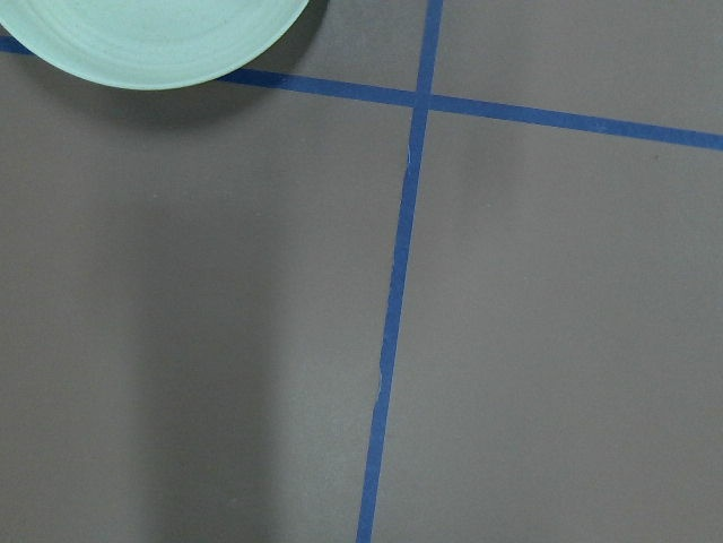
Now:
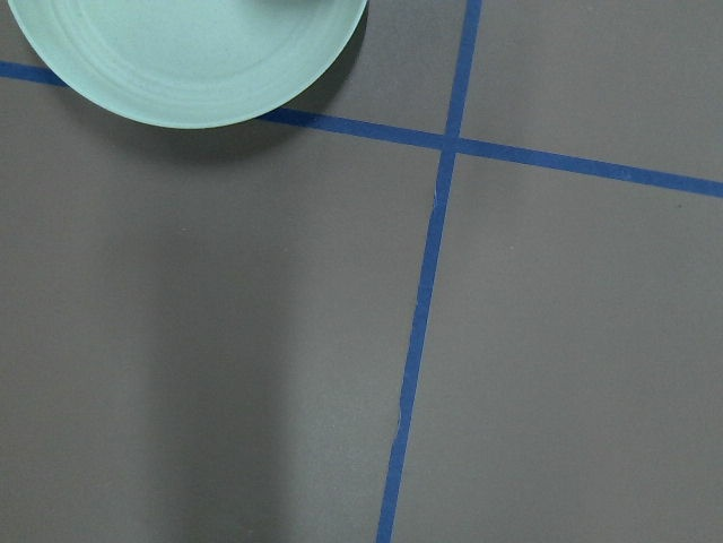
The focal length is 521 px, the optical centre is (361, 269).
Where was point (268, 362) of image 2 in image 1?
[245, 328]
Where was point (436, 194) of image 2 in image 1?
[409, 152]
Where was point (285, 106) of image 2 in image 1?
[250, 66]
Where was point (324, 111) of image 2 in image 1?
[293, 71]
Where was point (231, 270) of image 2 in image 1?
[204, 237]
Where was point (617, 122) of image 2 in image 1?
[591, 74]
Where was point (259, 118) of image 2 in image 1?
[224, 79]
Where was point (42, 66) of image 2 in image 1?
[5, 34]
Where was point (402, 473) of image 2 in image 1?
[385, 435]
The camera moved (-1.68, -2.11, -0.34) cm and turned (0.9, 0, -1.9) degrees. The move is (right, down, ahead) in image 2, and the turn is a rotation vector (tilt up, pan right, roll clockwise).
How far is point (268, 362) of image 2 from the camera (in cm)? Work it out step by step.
In image 1: (245, 328)
Lens distortion: small
With the camera's turn undone = (245, 328) rotated by (-0.9, 0, 1.9) degrees = (243, 332)
Disparity in y = 332 - 362 = -30 px
Pixels from centre = 332 - 269 = 63 px
Depth = (focal length * move down - pixels from centre * move ahead) / disparity = (521 * (-2.11) - 63 * (-0.34)) / (-30) = (-1099.31 - (-21.42)) / (-30) = -1077.89 / (-30) = 35.9 cm
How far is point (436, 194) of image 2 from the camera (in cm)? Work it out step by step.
In image 1: (409, 152)
Lens distortion: small
With the camera's turn undone = (409, 152) rotated by (-0.9, 0, 1.9) degrees = (413, 162)
Disparity in y = 162 - 194 = -32 px
Pixels from centre = 162 - 269 = -107 px
Depth = (focal length * move down - pixels from centre * move ahead) / disparity = (521 * (-2.11) - (-107) * (-0.34)) / (-32) = (-1099.31 - 36.38) / (-32) = -1135.69 / (-32) = 35.5 cm
